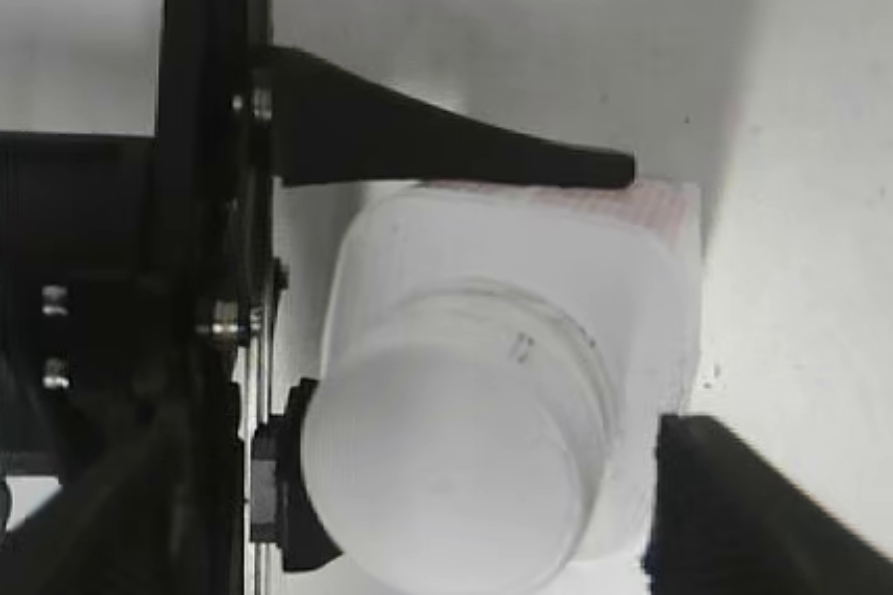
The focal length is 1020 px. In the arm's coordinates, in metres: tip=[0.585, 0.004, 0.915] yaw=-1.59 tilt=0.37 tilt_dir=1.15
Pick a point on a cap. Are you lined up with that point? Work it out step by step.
Cap: pixel (447, 474)
Where the gripper would land: (450, 451)
Error right in the picture ≈ 0.000 m
Error up in the picture ≈ -0.004 m
Picture right, in the arm's axes = (cos(yaw), sin(yaw)) = (cos(-1.59), sin(-1.59)) = (-0.019, -1.000)
Picture up, in the arm's axes = (-sin(yaw), cos(yaw)) = (1.000, -0.019)
Move = error right × picture right + error up × picture up = 0.000 × (-0.019, -1.000) + (-0.004) × (1.000, -0.019) = (-0.004, 0.000) m
Target = tip + move = (0.585, 0.004) + (-0.004, 0.000) = (0.581, 0.004) m
Distance to move = √((-0.004)² + 0.000²) = 0.004 m
Lined up (within 0.02 m)? 0.004 < 0.02, so yes
